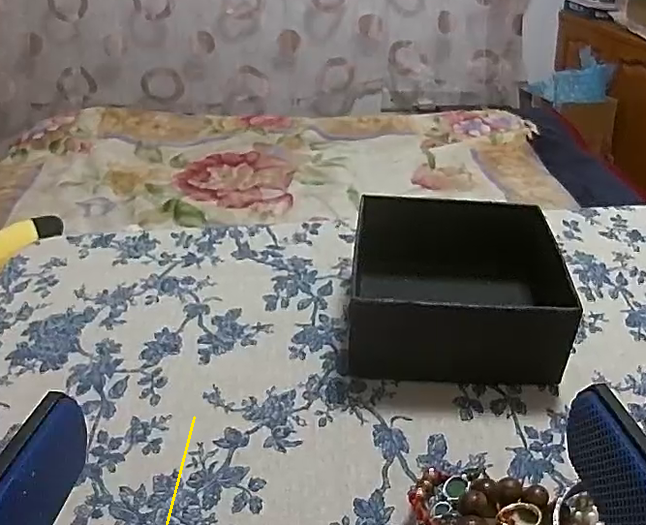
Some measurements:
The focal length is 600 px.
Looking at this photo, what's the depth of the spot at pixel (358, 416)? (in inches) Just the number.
12.5

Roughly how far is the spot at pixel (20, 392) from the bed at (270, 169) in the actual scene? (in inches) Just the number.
40.2

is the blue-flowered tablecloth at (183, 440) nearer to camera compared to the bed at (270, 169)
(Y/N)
Y

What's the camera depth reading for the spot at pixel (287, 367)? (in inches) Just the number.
13.8

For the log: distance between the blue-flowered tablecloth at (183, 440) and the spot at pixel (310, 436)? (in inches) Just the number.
2.6

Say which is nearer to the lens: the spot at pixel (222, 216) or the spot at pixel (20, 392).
spot at pixel (20, 392)

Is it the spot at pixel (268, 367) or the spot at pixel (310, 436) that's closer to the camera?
spot at pixel (310, 436)

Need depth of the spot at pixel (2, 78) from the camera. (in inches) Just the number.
78.0

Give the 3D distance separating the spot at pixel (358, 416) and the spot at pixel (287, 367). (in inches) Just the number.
2.2

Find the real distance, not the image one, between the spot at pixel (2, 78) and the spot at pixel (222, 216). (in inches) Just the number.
59.3

